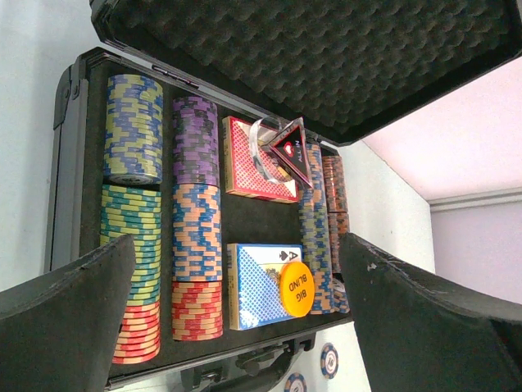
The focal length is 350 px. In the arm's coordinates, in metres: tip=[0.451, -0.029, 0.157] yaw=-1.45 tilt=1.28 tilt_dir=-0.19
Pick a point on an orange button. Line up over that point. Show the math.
Orange button: at (296, 274)
Spot straight below the gripper: (87, 265)
Gap right in the picture ≈ 0.162 m
Gap up in the picture ≈ -0.003 m
Picture right, in the arm's axes = (cos(yaw), sin(yaw)) = (cos(-1.45), sin(-1.45)) = (0.121, -0.993)
Picture up, in the arm's axes = (-sin(yaw), cos(yaw)) = (0.993, 0.121)
Move = gap right × picture right + gap up × picture up = 0.162 × (0.121, -0.993) + (-0.003) × (0.993, 0.121) = (0.017, -0.161) m
New position = tip + move = (0.451, -0.029) + (0.017, -0.161) = (0.468, -0.190) m
Length of the move = √(0.017² + (-0.161)²) = 0.162 m
Lined up already (within 0.02 m)? 0.162 ≥ 0.02, so no
